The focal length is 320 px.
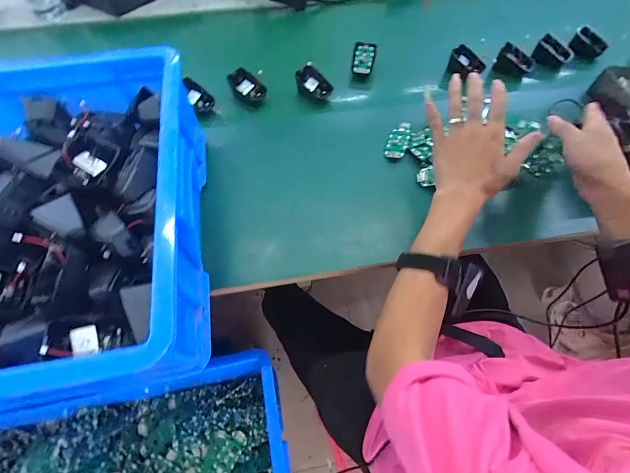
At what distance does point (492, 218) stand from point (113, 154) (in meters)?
0.516

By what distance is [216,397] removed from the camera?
23.42 inches

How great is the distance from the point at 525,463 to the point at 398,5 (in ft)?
3.273

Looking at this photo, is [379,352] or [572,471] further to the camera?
[379,352]

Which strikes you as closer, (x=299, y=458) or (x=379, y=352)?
(x=379, y=352)

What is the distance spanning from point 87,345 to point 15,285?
0.099 meters

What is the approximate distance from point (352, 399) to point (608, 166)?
17.95 inches

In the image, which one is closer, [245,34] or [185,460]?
[185,460]

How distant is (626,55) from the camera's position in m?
0.685

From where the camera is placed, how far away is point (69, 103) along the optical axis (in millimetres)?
439

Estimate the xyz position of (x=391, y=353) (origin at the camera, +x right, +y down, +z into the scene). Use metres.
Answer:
(0.080, 0.121, 0.332)

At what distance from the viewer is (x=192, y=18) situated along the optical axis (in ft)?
2.698

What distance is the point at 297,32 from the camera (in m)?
0.873

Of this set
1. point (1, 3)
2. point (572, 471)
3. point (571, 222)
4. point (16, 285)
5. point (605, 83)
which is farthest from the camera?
point (1, 3)

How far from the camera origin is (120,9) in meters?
0.768

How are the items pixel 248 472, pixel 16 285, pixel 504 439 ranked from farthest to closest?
pixel 248 472
pixel 16 285
pixel 504 439

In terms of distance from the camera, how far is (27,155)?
364 millimetres

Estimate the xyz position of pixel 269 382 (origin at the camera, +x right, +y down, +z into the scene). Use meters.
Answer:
(-0.074, 0.237, 0.521)

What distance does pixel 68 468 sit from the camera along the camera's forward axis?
1.741 ft

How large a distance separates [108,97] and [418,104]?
499mm

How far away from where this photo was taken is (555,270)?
1144mm

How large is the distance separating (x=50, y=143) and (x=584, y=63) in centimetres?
94.4

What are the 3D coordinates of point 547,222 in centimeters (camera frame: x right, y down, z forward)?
(34.5, -2.0, 47.6)
